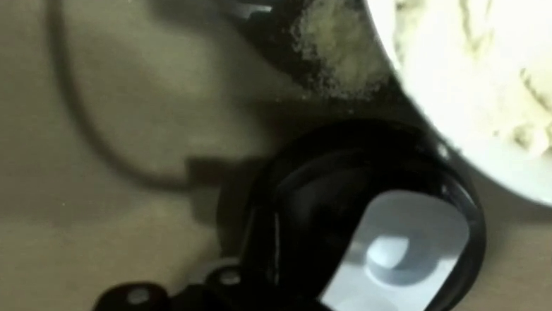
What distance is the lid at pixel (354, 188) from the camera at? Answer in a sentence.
In this image, the depth of the lid at pixel (354, 188) is roughly 187 millimeters.
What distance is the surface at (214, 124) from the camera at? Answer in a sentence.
In this image, the depth of the surface at (214, 124) is roughly 206 millimeters.
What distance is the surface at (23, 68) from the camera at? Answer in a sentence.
In this image, the depth of the surface at (23, 68) is roughly 201 millimeters.
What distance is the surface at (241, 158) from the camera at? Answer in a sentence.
In this image, the depth of the surface at (241, 158) is roughly 212 millimeters.
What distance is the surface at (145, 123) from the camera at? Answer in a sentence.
In this image, the depth of the surface at (145, 123) is roughly 208 millimeters.
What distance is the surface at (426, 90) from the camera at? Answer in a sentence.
In this image, the depth of the surface at (426, 90) is roughly 121 millimeters.
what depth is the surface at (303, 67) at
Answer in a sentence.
The image puts the surface at (303, 67) at a depth of 193 millimeters.
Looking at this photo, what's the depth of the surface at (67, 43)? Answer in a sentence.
The camera is separated from the surface at (67, 43) by 196 millimeters.
